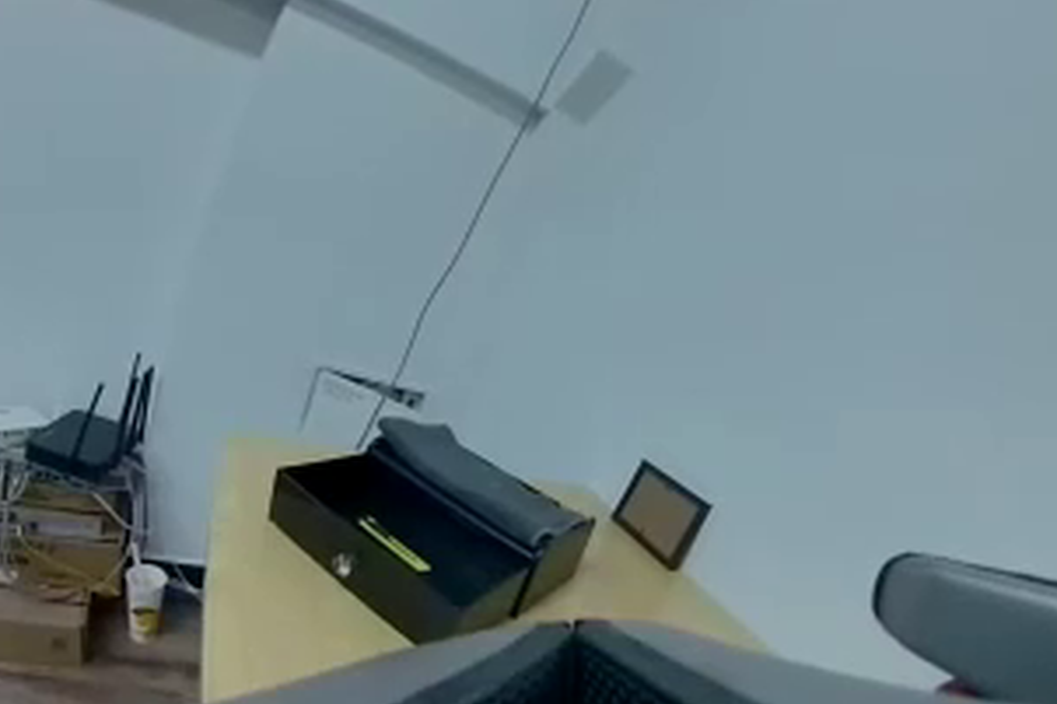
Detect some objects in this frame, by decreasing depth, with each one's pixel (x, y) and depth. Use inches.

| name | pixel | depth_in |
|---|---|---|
| white paper cup | [145, 583] | 36.2 |
| small picture frame | [659, 513] | 30.7 |
| black box | [418, 562] | 20.4 |

